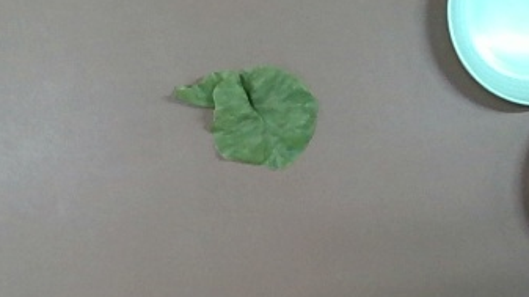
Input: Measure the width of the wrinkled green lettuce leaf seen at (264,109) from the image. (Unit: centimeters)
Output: approximately 10.4 centimeters
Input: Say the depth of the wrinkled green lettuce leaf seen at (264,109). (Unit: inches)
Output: approximately 25.1 inches
